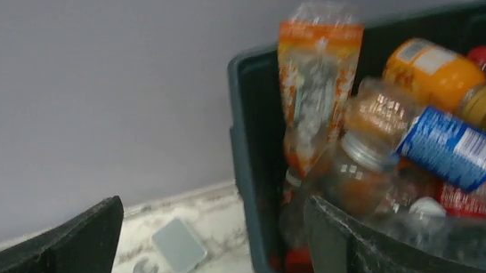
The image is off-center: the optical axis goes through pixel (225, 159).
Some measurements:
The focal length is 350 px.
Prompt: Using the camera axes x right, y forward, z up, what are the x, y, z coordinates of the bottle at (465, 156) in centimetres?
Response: (21.7, 31.3, 0.3)

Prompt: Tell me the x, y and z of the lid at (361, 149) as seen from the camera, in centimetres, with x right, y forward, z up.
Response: (12.0, 30.7, 0.8)

